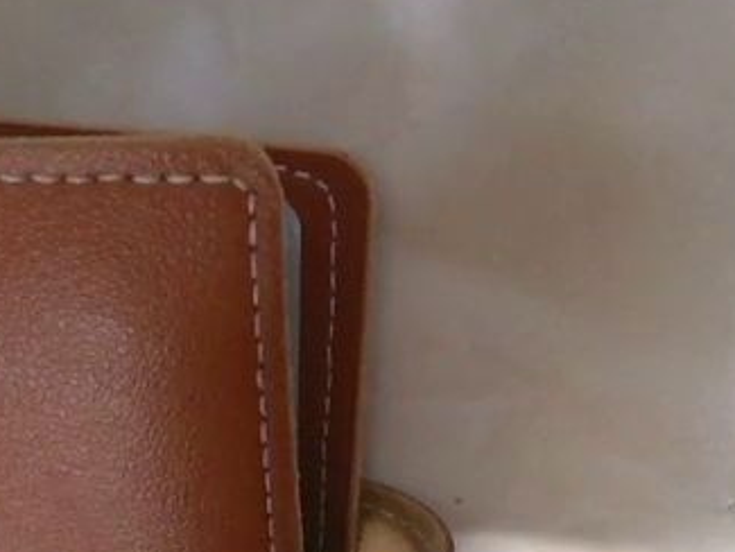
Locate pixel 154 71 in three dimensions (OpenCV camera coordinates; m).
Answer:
(-0.023, -0.022, 0.099)

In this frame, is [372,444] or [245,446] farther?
[372,444]

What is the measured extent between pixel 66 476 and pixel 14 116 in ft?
0.140

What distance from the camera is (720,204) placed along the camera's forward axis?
0.091 meters

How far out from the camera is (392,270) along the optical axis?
0.331 feet

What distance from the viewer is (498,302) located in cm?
9.9

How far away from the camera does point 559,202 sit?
3.73 inches

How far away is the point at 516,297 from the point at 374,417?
0.075 feet

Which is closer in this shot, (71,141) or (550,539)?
(71,141)

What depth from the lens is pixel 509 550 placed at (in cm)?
10.9

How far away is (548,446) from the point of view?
0.339 ft

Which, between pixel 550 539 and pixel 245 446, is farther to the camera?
pixel 550 539

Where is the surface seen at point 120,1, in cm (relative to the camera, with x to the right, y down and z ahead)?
(-2.6, -2.9, 9.8)

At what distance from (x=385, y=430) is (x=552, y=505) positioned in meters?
0.022

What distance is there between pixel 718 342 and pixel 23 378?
0.073m

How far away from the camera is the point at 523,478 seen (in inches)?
4.15

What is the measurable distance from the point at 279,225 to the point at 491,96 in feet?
0.091

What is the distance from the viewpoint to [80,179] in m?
0.079

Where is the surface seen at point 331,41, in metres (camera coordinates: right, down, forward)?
(-0.004, -0.024, 0.094)

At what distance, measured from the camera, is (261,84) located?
97 millimetres
